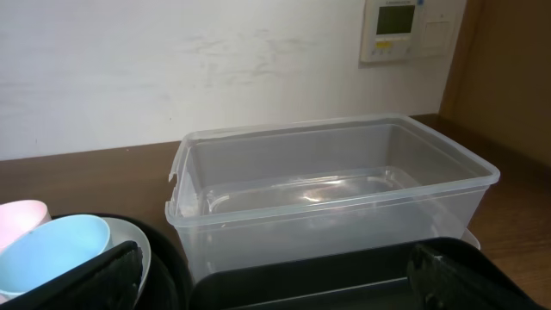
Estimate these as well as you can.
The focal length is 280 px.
(1) For someone facing the lens head-on, which arm, left or right, would have to reach across their body to touch the small pale blue cup at [70, 240]?
(A) right (B) left
Solution: B
(2) Turn this photo upside down. Is the small pale blue cup at [70, 240] then to the left or right of the gripper?
(A) right (B) left
Solution: A
